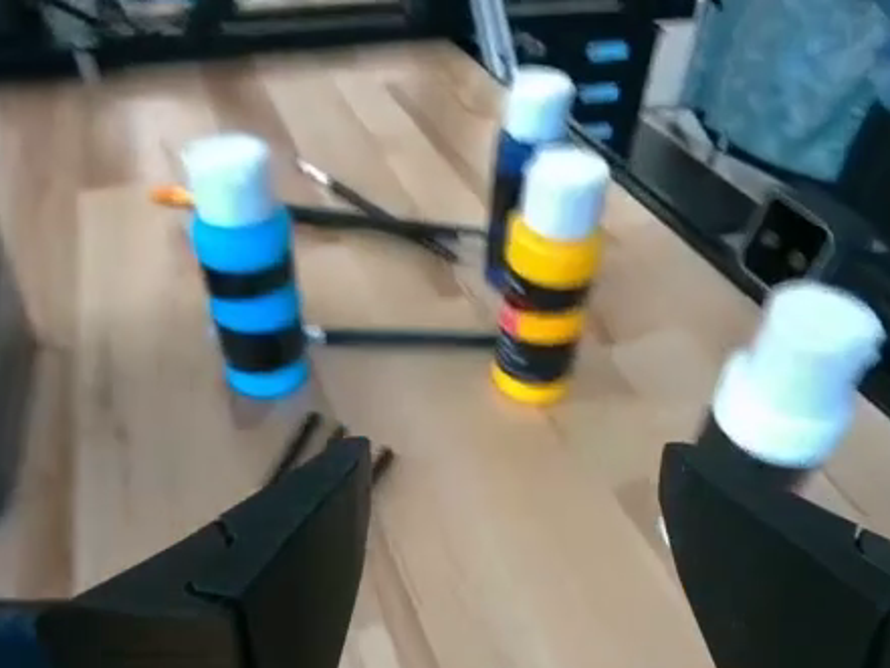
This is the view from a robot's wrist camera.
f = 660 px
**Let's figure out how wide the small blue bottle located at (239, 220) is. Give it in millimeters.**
30 mm

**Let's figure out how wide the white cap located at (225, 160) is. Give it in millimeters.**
25 mm

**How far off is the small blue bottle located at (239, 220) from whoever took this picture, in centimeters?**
21.2 cm

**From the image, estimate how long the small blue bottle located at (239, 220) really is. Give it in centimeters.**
9.9 cm

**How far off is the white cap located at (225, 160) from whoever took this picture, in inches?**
8.0 in

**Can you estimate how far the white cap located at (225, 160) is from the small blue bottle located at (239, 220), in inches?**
0.8 in

